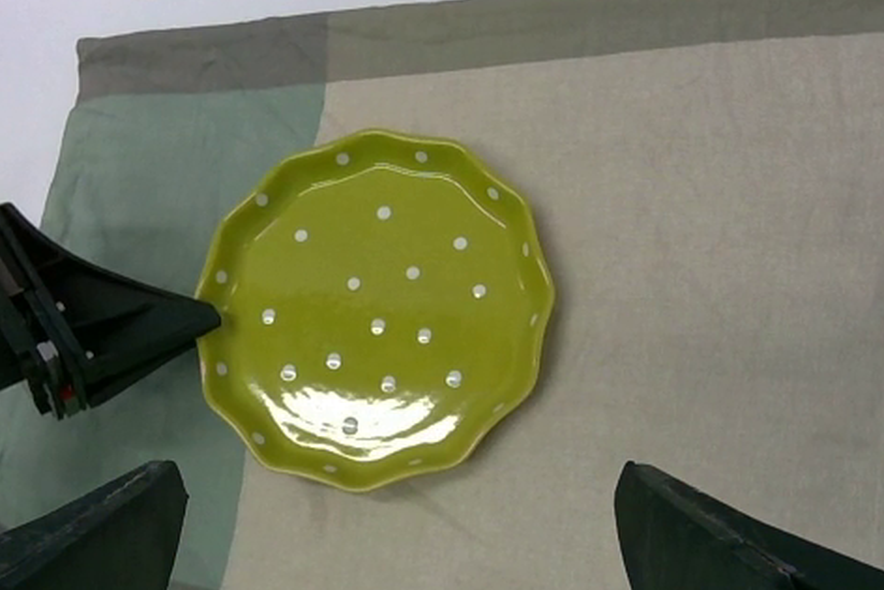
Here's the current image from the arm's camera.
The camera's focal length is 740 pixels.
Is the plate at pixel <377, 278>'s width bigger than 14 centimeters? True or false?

true

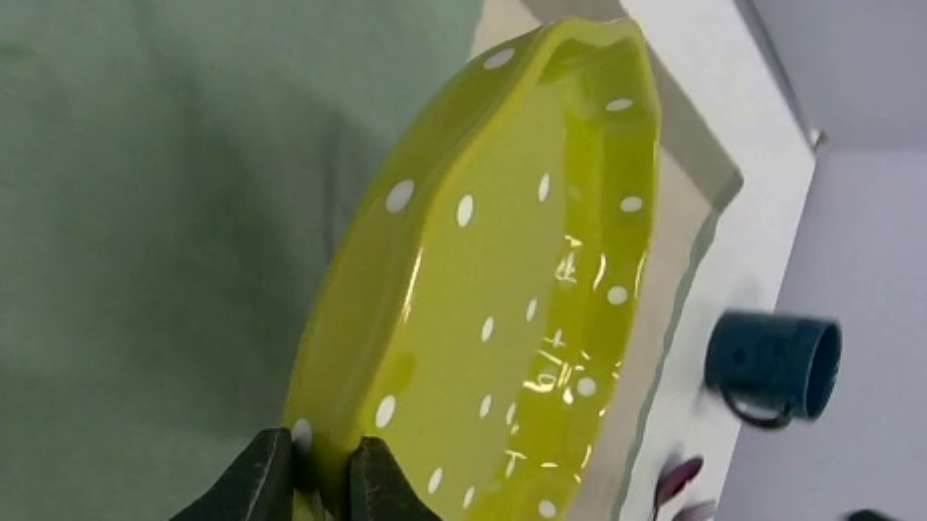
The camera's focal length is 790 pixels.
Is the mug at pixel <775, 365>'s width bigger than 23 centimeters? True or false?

false

